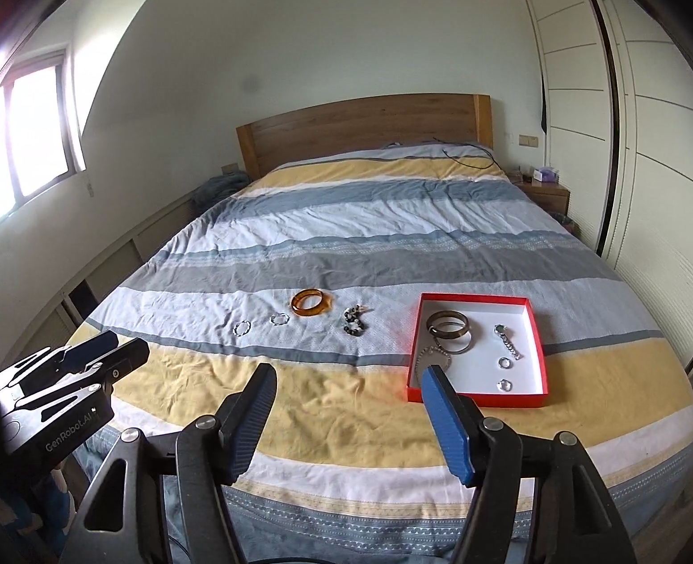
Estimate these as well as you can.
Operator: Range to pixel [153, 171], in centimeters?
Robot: 149.4 centimeters, roughly.
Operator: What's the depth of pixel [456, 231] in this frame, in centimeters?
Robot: Close to 73.1 centimeters.
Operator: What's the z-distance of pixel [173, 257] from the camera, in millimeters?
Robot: Close to 962 millimeters.
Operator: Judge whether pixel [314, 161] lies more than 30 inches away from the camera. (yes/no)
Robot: yes
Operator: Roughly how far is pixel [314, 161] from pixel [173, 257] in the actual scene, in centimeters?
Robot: Roughly 102.2 centimeters.
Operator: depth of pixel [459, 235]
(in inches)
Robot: Roughly 28.1 inches.
